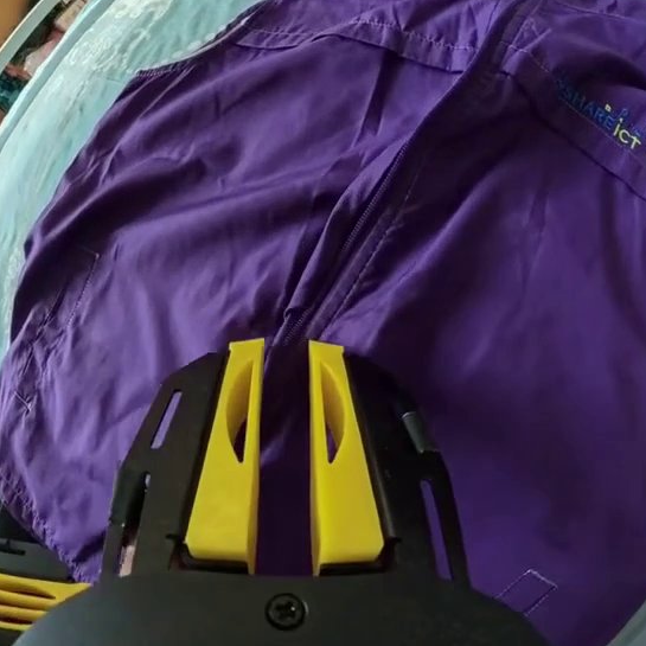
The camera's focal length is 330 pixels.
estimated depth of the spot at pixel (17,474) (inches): 10
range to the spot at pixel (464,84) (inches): 7
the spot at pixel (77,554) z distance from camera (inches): 9
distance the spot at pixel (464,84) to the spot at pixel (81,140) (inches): 17
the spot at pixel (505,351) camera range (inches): 7
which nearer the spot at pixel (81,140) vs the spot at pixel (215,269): spot at pixel (215,269)
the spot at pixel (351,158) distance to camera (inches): 9
